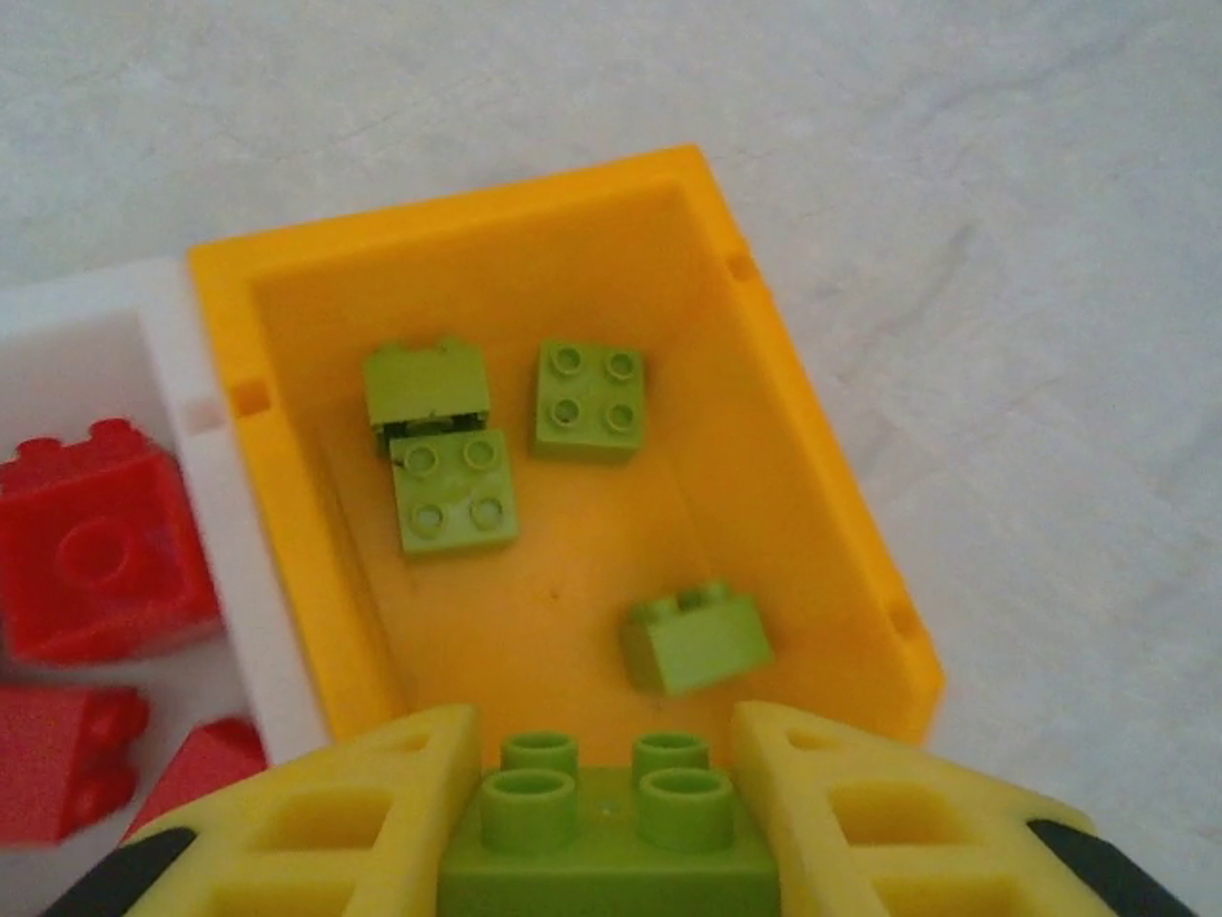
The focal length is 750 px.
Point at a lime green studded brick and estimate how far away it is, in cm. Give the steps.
Pixel: (592, 386)
Opposite edges: (587, 458), (595, 344)
Span in pixels = √((595 − 587)² + (458 − 344)²) = 114 px
True span ≈ 3.4 cm
Distance = focal length × true span ÷ span in pixels = 750 × 3.4 ÷ 114 = 22.4 cm
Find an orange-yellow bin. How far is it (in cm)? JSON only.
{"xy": [625, 253], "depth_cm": 19.4}
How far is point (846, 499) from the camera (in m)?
0.168
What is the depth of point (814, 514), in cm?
17.2
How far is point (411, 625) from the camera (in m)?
0.211
